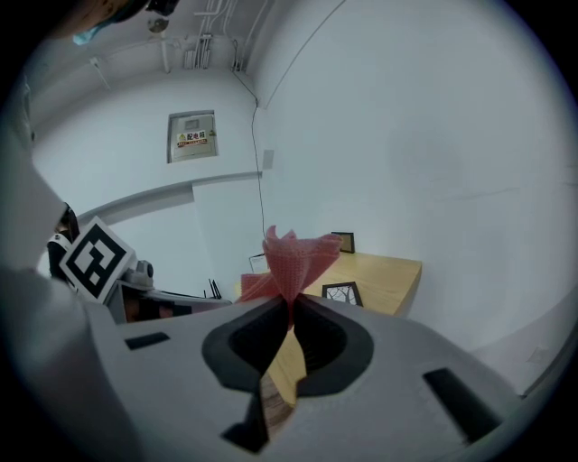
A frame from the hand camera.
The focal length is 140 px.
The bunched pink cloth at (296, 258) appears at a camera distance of 9 centimetres.
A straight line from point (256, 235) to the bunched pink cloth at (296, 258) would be 124 centimetres long.
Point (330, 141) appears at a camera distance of 65 centimetres.
